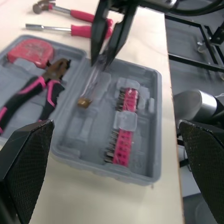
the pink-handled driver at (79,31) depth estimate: 36.2 centimeters.
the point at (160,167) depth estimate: 19.3 centimeters.
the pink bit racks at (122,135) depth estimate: 21.0 centimeters.
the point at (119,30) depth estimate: 19.4 centimeters.
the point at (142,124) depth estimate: 23.5 centimeters.
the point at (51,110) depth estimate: 21.7 centimeters.
